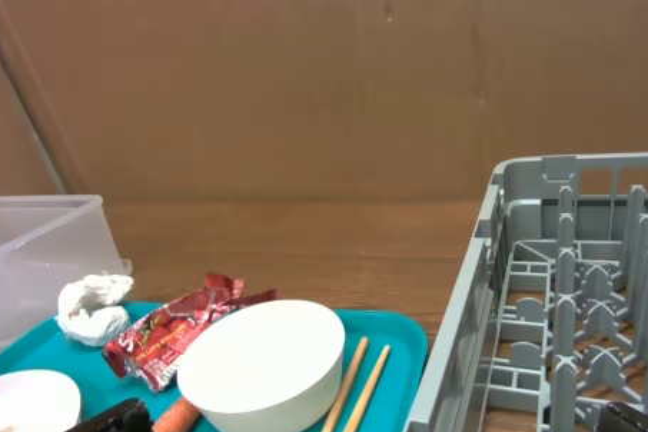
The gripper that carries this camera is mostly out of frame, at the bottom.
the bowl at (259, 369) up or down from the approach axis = down
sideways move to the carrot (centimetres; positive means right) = -13.8
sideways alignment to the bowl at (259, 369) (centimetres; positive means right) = -8.1
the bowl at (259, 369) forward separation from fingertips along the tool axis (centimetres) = 19.3
